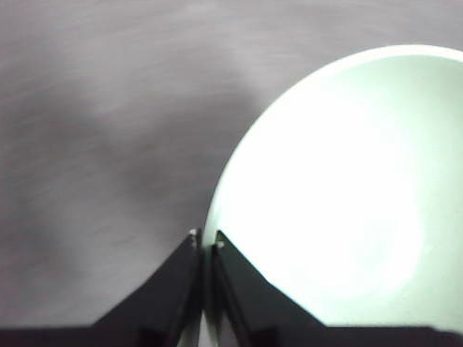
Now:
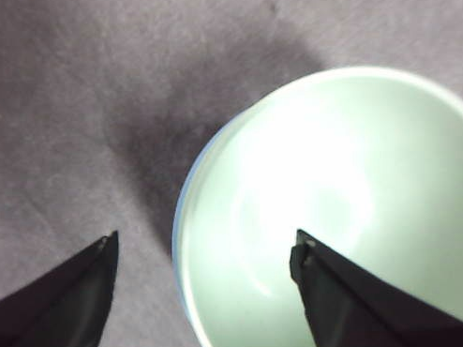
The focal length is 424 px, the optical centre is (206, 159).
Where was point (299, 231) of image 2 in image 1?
on the gripper
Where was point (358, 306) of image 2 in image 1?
on the gripper
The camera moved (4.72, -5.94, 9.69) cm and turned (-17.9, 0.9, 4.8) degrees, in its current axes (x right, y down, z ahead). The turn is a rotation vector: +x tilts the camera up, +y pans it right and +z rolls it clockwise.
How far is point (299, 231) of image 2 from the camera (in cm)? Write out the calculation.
Match in image 1: it moves with the camera, so can't triangulate
Depth ≈ 14.0 cm
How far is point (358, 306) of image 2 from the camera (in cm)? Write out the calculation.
Match in image 1: it moves with the camera, so can't triangulate
Depth ≈ 9.1 cm
